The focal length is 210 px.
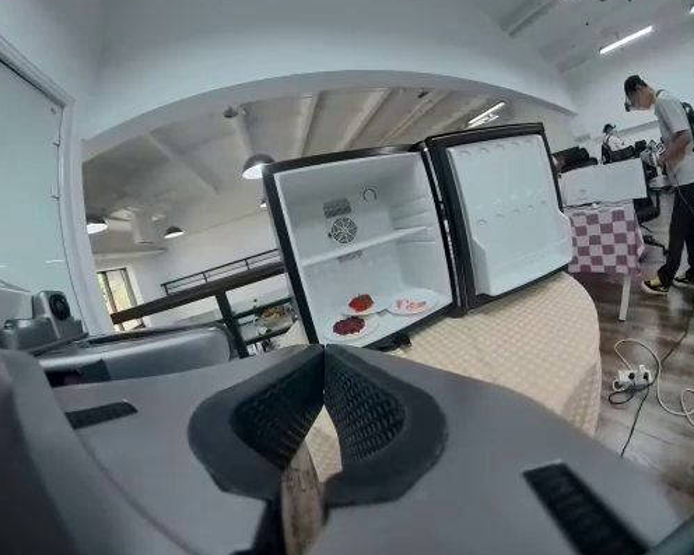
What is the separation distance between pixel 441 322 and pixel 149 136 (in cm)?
407.7

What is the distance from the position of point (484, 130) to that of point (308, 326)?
2.157 ft

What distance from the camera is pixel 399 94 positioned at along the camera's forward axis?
10.365 feet

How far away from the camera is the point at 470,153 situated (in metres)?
0.450

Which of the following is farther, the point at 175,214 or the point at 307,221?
the point at 175,214

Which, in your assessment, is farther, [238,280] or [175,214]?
[175,214]

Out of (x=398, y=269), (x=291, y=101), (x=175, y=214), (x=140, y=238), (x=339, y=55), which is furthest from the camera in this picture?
(x=175, y=214)

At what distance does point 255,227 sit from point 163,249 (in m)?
2.539

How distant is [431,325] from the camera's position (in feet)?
1.937

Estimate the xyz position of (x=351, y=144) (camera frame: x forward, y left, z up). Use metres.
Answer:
(4.652, -0.179, 3.302)

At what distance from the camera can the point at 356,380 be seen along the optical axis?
84 mm

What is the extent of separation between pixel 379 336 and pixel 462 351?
19.3 centimetres

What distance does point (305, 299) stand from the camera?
435 millimetres

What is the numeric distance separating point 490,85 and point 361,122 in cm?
298.6

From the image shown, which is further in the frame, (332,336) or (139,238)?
(139,238)

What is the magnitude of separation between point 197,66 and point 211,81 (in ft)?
0.613

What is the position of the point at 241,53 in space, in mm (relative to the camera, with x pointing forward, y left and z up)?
(826, 678, 1470)

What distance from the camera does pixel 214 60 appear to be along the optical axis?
781 mm

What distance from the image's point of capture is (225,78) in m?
0.850

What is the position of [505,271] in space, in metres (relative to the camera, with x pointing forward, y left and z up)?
(0.498, -0.417, 0.003)

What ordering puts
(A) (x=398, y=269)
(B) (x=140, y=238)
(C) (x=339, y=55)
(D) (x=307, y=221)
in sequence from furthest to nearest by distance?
(B) (x=140, y=238)
(C) (x=339, y=55)
(A) (x=398, y=269)
(D) (x=307, y=221)

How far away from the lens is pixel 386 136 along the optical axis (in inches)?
186.29

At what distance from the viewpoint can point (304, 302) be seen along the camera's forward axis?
43.4 cm
